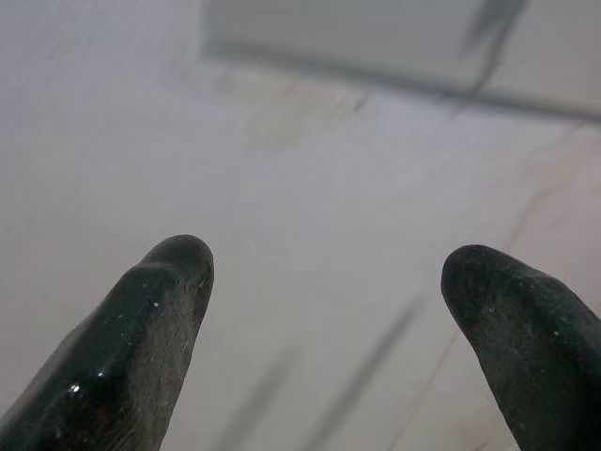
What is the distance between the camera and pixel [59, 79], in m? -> 0.175 m
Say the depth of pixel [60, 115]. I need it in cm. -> 18.4 cm
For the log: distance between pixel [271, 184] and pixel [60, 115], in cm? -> 11.5 cm
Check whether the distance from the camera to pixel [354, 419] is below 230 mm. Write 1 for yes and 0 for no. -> 0
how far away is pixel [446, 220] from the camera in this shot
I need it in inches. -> 11.5 in
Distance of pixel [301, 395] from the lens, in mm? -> 404 mm
